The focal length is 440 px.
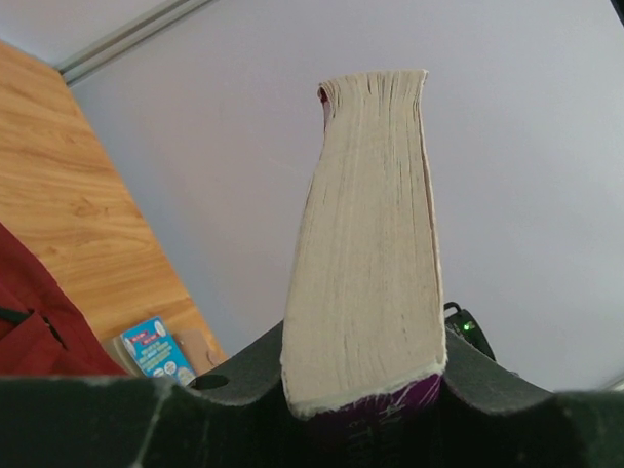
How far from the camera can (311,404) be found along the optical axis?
0.223 feet

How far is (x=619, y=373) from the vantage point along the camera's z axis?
30.17 inches

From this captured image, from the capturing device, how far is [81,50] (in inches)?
32.97

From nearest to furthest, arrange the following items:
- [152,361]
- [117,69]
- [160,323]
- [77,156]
[152,361] < [160,323] < [77,156] < [117,69]

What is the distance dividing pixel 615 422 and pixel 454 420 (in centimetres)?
2.8

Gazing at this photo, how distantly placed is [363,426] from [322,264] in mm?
30

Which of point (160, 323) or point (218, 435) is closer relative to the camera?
point (218, 435)

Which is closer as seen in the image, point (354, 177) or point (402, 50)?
point (354, 177)

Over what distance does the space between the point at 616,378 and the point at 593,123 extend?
48.3 centimetres

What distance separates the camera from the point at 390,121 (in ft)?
0.35

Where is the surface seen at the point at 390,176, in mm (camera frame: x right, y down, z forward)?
(18, -13, 97)

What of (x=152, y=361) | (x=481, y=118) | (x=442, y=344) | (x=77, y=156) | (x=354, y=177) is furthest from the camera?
(x=481, y=118)

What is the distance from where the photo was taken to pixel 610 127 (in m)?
0.76

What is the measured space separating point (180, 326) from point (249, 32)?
0.53 meters

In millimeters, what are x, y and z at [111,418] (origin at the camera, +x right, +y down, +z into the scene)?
(-15, 14, 34)

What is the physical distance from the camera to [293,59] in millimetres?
823

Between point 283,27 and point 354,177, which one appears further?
point 283,27

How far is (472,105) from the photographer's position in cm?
78.5

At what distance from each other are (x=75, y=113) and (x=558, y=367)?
962 mm

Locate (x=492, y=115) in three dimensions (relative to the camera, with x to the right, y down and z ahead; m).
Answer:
(0.330, -0.218, 0.781)

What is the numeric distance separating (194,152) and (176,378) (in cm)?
43.2

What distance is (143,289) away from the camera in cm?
66.9

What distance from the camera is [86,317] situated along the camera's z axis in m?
0.53
